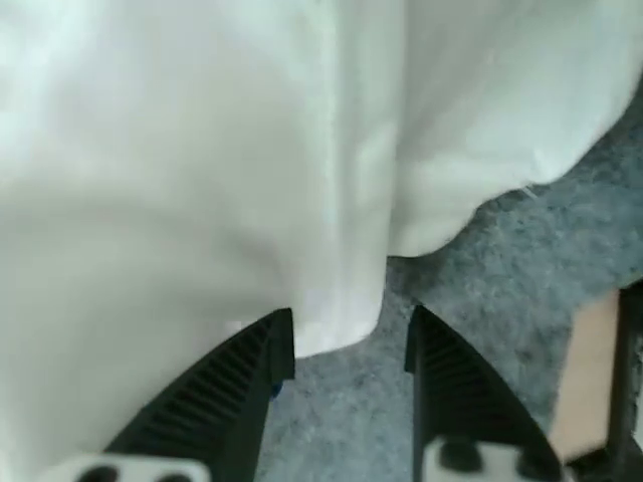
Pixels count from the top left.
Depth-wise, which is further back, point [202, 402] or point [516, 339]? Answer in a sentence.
It would be point [516, 339].

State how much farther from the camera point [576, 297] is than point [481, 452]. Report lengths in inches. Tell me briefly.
Something like 1.7 inches.

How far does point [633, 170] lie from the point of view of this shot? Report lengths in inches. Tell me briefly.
4.4 inches or so.

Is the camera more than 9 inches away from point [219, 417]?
no

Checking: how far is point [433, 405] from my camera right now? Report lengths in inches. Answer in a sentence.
It's roughly 3.9 inches from the lens.

